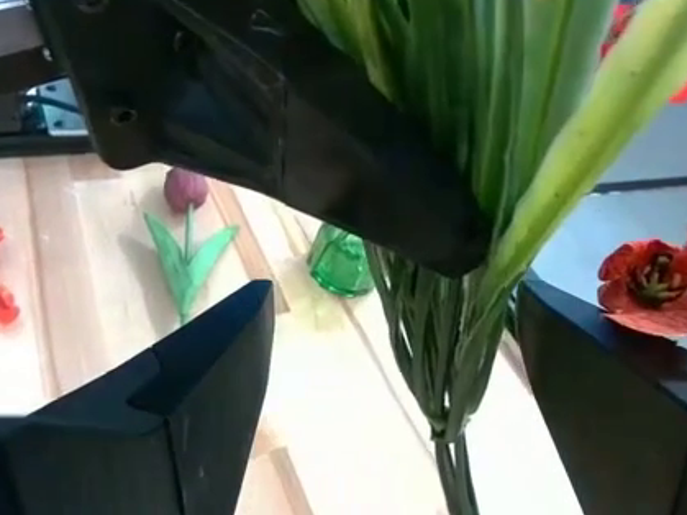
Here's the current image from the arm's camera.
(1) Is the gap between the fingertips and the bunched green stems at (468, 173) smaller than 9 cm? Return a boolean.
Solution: true
